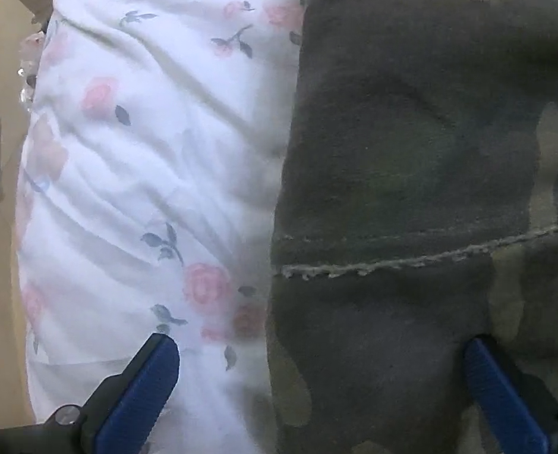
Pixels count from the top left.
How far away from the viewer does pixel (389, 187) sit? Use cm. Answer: 10.6
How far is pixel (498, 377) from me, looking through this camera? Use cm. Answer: 8.3
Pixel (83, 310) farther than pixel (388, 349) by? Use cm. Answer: 2.6
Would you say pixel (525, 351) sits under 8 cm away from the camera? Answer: nope
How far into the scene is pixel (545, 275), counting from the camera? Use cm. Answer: 9.9
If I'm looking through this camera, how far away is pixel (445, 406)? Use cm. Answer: 10.4
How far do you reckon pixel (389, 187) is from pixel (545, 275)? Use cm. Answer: 6.4
